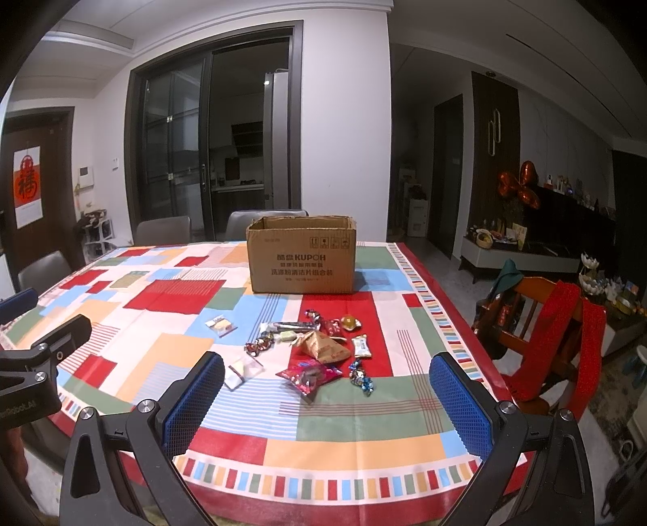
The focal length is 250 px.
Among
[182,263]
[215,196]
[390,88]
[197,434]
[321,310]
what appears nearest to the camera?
[197,434]

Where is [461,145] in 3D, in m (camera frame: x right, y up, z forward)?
(1.574, 1.558, 2.315)

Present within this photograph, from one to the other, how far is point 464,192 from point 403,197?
4.322 ft

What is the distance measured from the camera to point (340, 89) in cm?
128.6

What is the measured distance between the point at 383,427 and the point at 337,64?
185.9 centimetres

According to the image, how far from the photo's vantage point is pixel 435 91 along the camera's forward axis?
2.559 m

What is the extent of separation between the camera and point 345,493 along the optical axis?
183 mm

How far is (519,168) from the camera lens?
200.3 centimetres

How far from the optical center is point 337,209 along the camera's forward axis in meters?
1.647

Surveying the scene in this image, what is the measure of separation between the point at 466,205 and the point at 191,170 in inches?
107.74

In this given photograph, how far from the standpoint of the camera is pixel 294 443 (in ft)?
0.792

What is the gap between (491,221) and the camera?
2.295 metres

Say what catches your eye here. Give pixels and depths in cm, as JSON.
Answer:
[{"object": "open brown cardboard box", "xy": [301, 259], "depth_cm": 52.6}, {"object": "scattered wrapped snacks", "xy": [319, 348], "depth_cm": 34.9}]

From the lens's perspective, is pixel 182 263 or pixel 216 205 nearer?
pixel 182 263

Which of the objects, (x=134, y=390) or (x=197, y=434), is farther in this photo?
(x=134, y=390)

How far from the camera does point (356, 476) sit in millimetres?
201

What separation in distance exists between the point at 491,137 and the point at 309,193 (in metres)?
2.080

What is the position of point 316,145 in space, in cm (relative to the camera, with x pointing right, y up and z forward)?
(-7.4, 87.0, 146.4)
